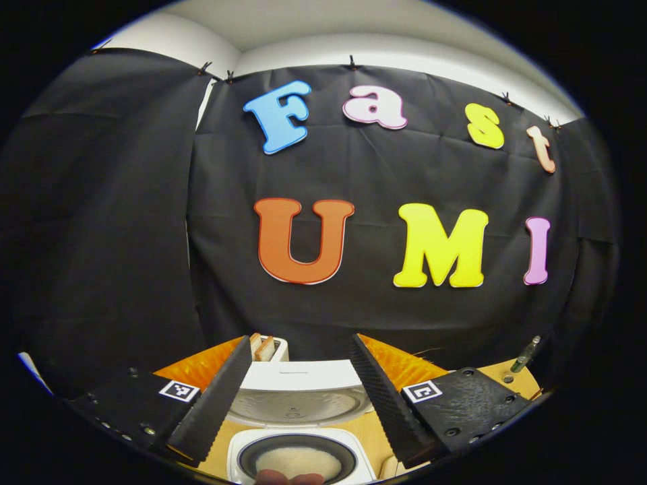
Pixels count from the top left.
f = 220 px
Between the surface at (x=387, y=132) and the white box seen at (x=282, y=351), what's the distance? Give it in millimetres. About 822 millimetres, straight-line.
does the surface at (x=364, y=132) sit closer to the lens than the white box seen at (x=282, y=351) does No
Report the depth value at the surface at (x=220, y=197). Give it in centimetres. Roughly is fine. Roughly 66 centimetres.
